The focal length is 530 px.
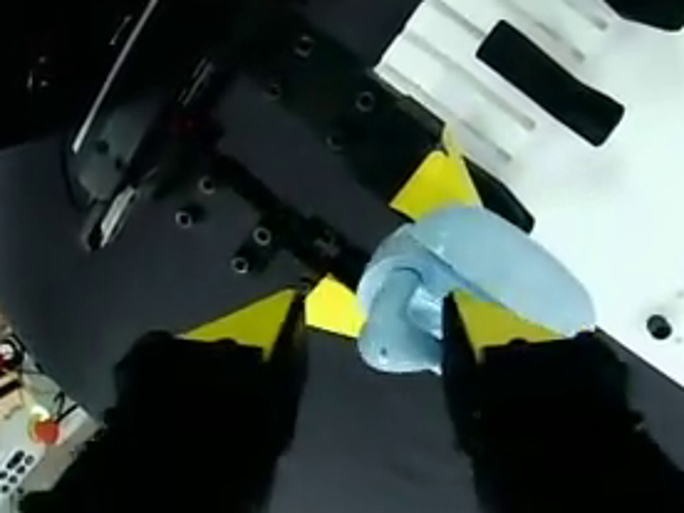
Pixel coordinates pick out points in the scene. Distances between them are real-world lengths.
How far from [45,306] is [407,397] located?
0.275 meters

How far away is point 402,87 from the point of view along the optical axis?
238 mm

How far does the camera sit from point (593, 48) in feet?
0.684

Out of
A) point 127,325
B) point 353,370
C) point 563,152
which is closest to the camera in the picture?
point 563,152

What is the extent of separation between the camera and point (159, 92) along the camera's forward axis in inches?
4.99

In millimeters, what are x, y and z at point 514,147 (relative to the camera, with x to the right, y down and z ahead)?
(81, -49, 234)

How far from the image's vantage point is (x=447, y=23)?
222mm

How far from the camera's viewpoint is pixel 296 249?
0.140 meters

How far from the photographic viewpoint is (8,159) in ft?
1.095

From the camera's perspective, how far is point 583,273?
245 millimetres

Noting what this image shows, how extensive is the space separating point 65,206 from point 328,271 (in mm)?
266

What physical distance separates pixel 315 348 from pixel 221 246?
7.9cm

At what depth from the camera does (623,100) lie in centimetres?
21.3

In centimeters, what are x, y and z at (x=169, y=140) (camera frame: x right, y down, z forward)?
(-4.8, -3.0, 13.7)

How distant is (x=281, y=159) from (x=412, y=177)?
0.538 feet

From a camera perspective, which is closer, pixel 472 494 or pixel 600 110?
pixel 600 110

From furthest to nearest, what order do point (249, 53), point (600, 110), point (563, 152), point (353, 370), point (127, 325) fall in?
point (127, 325) > point (353, 370) > point (563, 152) > point (600, 110) > point (249, 53)

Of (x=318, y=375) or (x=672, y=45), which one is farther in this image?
(x=318, y=375)

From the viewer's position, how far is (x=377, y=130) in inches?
4.71

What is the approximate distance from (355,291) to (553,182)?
142 mm

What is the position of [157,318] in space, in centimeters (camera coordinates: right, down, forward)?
(-12.0, 4.6, 33.2)

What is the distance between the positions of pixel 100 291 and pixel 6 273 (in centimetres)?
11.3
